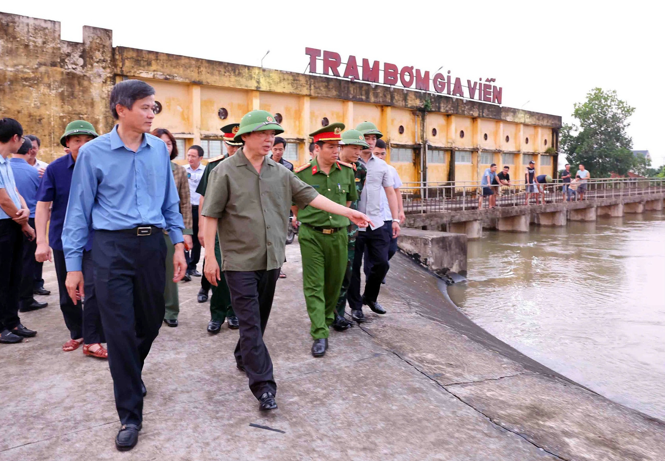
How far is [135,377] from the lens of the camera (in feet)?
9.04

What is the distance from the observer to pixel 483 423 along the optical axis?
3.05 m

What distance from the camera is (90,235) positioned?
3.11 metres

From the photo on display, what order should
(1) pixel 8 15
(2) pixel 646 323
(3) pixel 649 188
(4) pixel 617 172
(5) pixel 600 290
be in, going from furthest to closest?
(4) pixel 617 172
(3) pixel 649 188
(1) pixel 8 15
(5) pixel 600 290
(2) pixel 646 323

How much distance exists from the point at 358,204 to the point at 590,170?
42442 mm

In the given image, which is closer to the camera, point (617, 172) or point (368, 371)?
point (368, 371)

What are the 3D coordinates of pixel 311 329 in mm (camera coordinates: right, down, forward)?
(-169, 789, 4165)

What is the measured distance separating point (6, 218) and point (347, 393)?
3117 millimetres

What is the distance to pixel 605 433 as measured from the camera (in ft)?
10.4

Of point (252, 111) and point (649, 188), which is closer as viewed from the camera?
point (252, 111)

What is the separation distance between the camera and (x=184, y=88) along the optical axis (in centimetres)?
1695

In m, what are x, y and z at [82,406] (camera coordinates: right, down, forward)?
(-1.50, 1.05, 3.13)

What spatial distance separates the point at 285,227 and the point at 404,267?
5.94m

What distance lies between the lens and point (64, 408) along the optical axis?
3.10m

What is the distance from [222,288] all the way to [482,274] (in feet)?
27.0

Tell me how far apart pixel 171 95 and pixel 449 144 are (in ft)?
47.0

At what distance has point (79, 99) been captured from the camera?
14.4 m

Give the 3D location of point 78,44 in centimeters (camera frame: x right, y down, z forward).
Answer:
(-698, -511, 1438)

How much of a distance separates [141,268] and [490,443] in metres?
2.09

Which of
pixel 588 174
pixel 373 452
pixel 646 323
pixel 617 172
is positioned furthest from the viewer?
pixel 617 172

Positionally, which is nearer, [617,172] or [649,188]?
[649,188]

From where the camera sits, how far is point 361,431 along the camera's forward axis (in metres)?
2.88

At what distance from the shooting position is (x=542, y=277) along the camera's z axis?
11.2 m
